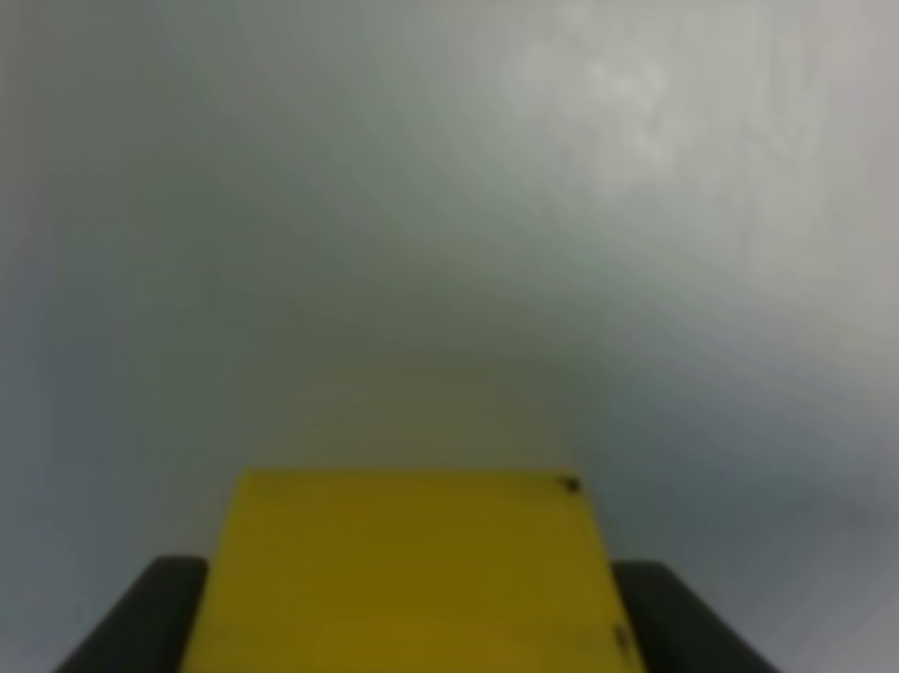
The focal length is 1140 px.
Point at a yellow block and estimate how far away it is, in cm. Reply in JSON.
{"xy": [397, 617], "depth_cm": 10.9}
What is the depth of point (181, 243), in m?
0.132
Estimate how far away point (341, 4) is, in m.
0.124
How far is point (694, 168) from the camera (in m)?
0.128
